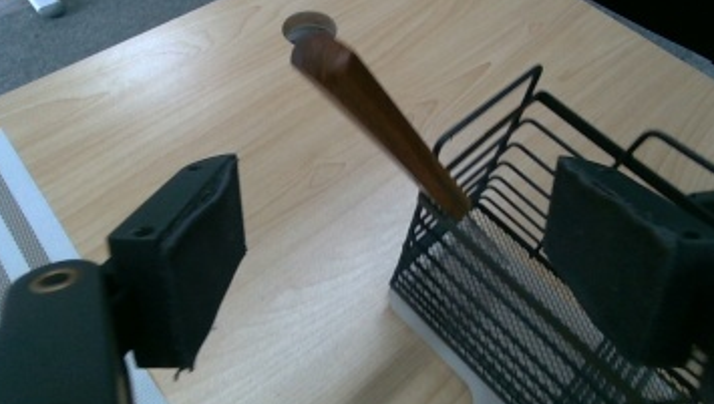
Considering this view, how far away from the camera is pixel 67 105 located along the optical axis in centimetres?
33.9

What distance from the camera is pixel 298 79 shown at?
1.188 feet

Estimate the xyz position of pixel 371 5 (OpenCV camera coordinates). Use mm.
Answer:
(14, -190, 414)

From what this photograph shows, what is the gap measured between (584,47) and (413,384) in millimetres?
343

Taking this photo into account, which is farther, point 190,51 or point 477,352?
point 190,51

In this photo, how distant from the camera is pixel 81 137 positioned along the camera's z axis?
325 mm

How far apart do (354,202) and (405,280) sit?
7.6 centimetres

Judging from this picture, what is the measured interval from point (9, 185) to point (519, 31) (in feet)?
1.422

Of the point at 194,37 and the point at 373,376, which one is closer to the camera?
the point at 373,376

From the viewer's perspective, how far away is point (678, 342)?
2.93 inches

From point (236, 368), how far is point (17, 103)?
271mm

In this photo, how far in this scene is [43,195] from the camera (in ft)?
0.981

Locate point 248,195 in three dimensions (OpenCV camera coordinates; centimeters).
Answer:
(-7.5, -0.4, 30.6)

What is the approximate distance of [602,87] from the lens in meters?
0.375

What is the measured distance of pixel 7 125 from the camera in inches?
12.88

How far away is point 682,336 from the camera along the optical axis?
0.242 feet

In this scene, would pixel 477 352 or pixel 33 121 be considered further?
pixel 33 121

